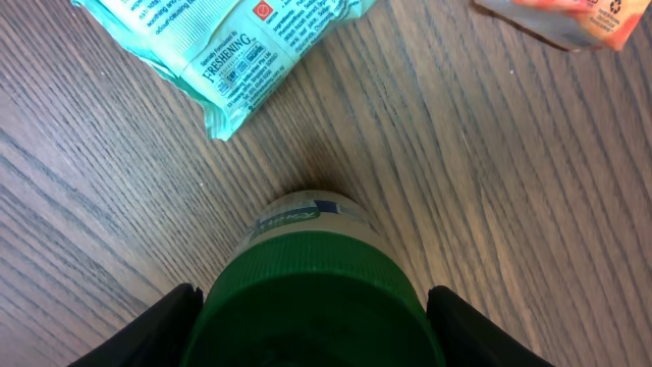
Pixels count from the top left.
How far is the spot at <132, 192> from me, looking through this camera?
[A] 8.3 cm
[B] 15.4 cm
[B]
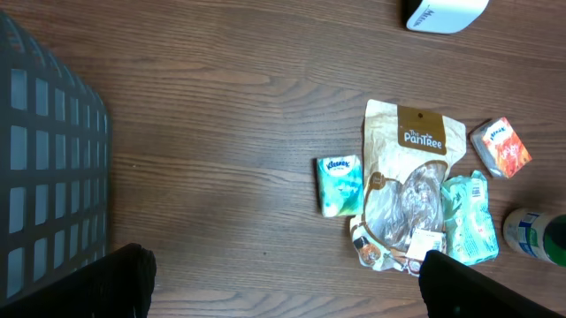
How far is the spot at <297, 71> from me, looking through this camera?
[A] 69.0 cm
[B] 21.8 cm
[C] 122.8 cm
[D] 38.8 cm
[D]
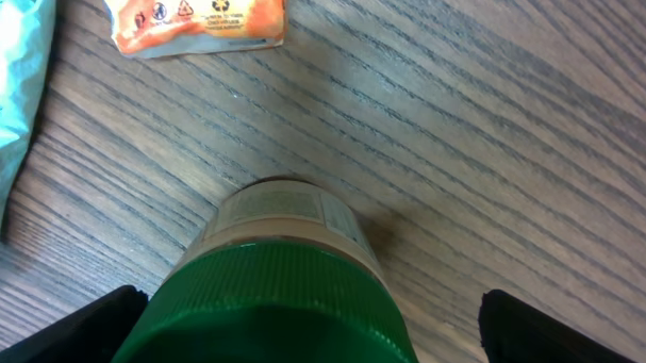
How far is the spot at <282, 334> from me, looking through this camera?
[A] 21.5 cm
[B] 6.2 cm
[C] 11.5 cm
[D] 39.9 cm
[B]
